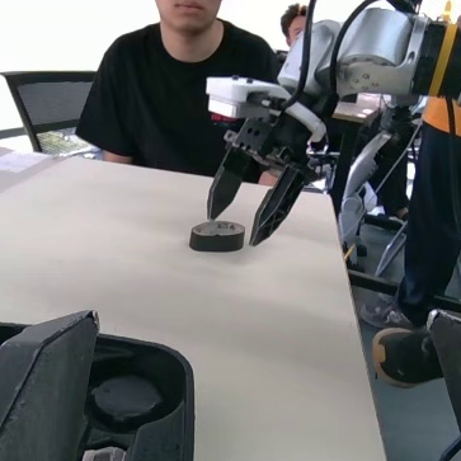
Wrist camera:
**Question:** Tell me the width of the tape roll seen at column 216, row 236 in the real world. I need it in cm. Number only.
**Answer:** 5.3

